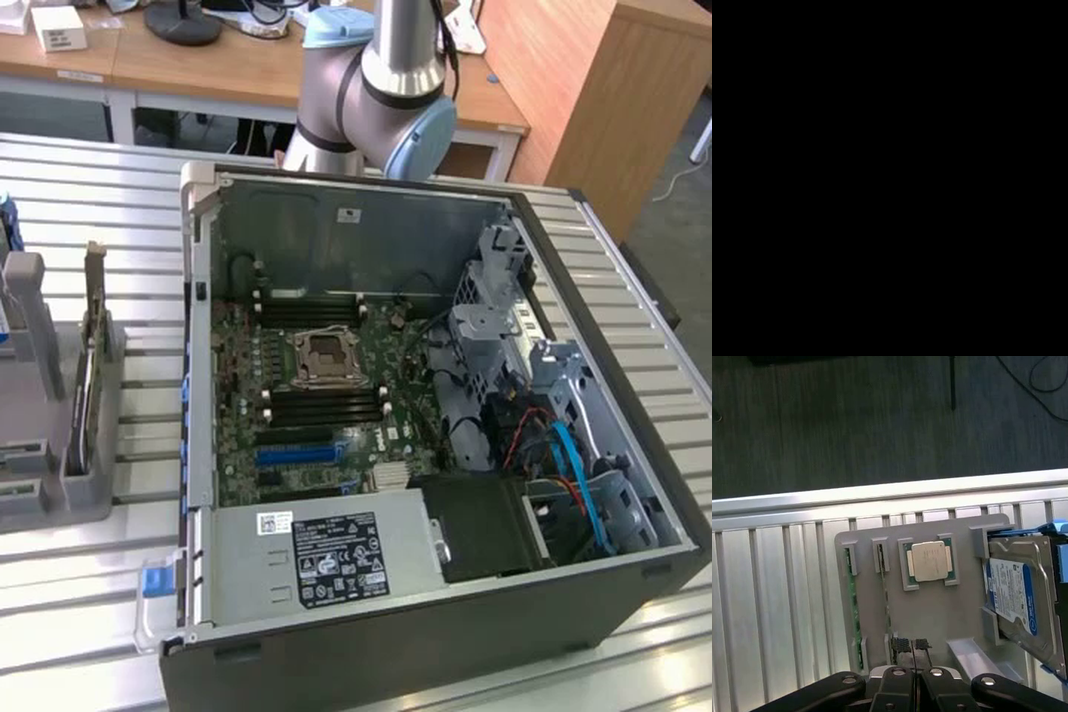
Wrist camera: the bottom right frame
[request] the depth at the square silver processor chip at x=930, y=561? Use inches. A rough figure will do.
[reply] approximately 13 in
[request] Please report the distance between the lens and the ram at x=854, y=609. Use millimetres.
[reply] approximately 328 mm
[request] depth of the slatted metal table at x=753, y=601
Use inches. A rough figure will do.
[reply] approximately 14 in
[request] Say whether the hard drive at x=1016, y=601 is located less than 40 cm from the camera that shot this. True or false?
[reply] true
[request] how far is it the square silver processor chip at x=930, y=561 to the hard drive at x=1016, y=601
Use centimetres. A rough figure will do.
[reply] approximately 10 cm
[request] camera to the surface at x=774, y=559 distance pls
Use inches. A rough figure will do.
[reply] approximately 14 in
